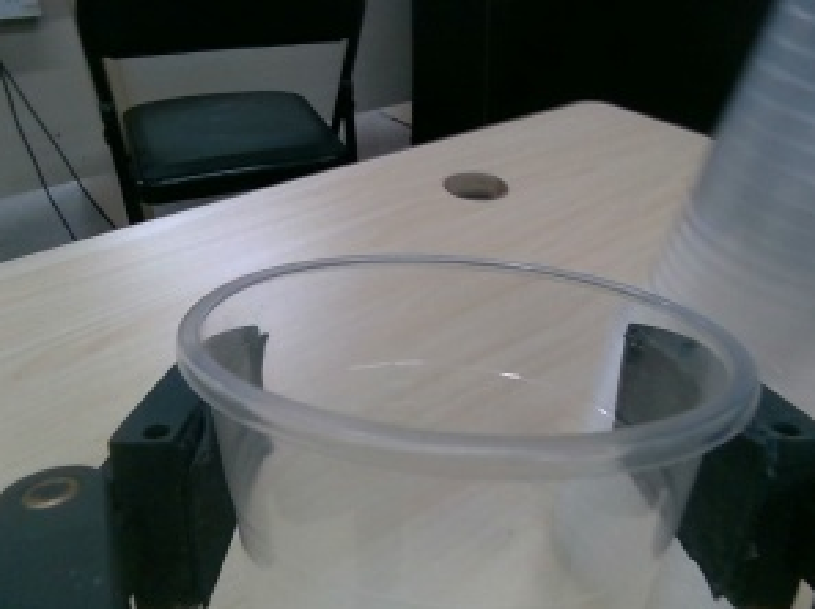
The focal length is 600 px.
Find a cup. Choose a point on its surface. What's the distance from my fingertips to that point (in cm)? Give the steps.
Where the fingertips would meet: at (435, 369), depth: about 11.4 cm
Cup: at (459, 506), depth: about 5.9 cm
Ahead = object depth - fingertip depth = 5.9 - 11.4 = -5.5 cm
Right of the fingertips: about -0.2 cm
Down from the fingertips: about 1.0 cm
Total distance = sqrt(ahead^2 + right^2 + down^2) = sqrt((-5.5)^2 + (-0.2)^2 + 1.0^2) = 5.6 cm
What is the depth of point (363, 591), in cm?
6.5
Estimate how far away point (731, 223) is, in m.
0.13
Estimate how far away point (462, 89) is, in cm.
143.2
